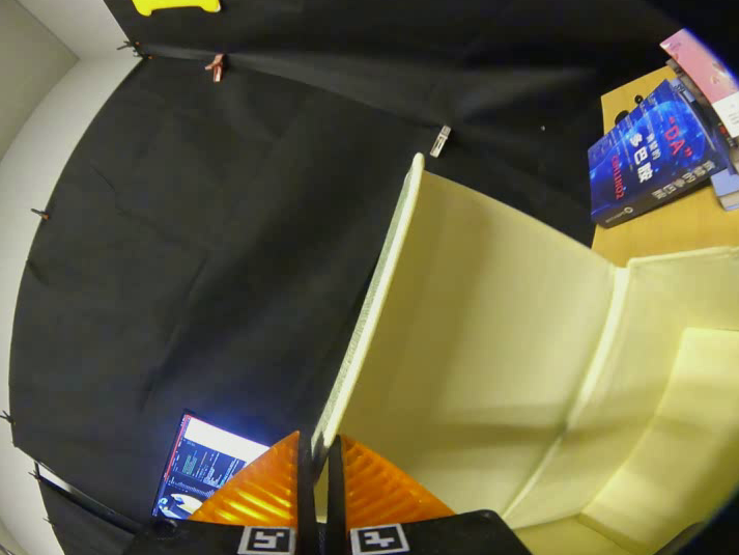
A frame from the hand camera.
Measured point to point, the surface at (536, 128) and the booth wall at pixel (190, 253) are 968mm apart.
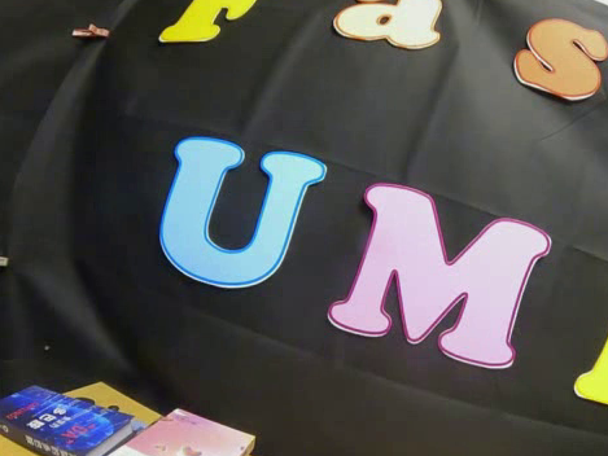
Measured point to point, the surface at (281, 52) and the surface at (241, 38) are 126mm apart.
